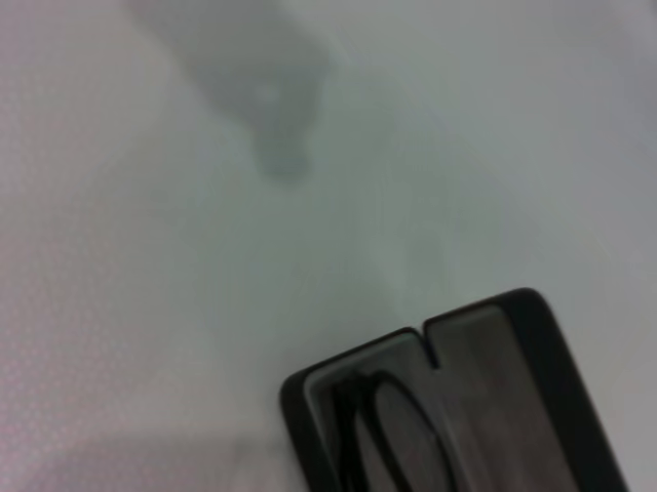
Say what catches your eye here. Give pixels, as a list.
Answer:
- glasses [396,437]

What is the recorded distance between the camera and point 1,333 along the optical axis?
176 mm
